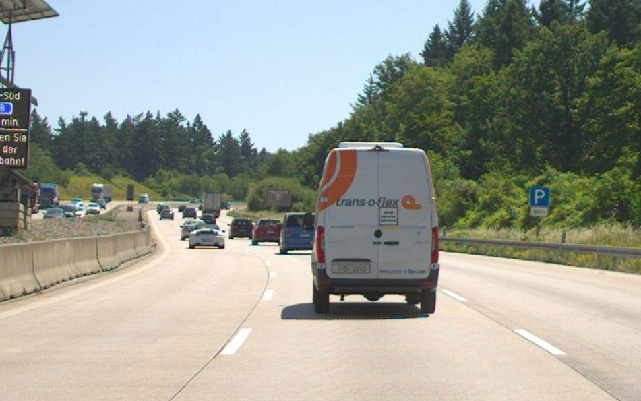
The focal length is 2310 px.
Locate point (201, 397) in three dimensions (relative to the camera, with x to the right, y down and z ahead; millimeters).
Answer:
(-1000, 1655, 19523)

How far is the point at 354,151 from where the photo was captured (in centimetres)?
3465

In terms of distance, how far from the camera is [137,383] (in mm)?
21300

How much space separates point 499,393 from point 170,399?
2.87 m

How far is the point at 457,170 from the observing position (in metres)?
34.6

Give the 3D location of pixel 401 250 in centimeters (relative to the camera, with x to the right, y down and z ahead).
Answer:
(121, 73, 3439)

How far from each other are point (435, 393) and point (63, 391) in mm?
3244

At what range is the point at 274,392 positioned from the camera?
20.3m

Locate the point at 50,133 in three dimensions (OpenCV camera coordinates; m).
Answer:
(-6.92, -1.70, 59.64)

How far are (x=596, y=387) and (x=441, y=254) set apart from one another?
13.6 meters

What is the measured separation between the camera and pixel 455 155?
3487 centimetres

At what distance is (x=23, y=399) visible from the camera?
767 inches

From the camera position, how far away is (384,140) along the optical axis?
38.3 meters

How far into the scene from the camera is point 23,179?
60245 millimetres

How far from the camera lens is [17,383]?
21.3 meters
